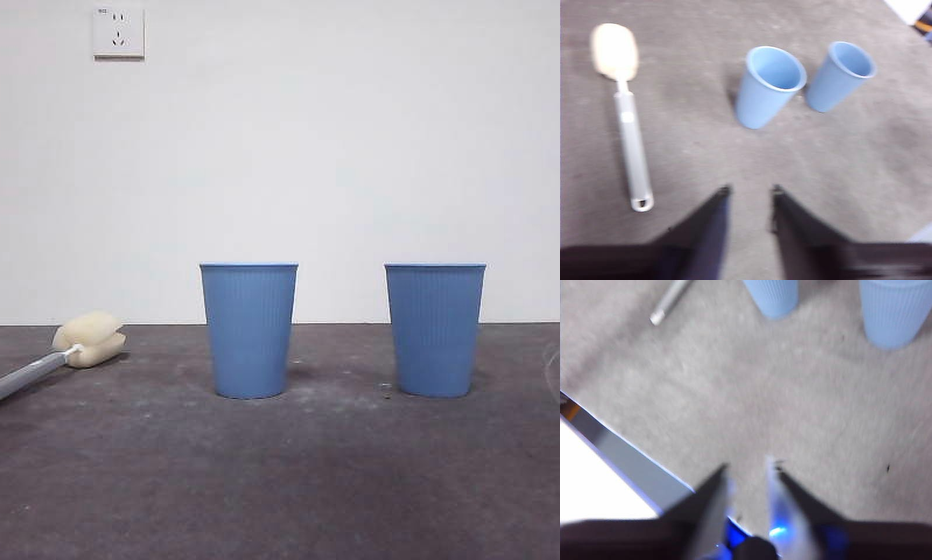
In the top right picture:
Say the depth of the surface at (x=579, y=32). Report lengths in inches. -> roughly 16.5 in
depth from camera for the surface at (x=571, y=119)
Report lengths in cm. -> roughly 33.6 cm
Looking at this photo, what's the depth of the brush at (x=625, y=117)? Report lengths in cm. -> roughly 33.9 cm
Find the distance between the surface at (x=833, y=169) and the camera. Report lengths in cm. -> roughly 43.3 cm
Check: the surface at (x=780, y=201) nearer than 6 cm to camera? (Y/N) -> N
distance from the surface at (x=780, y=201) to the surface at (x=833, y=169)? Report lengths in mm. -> roughly 348 mm
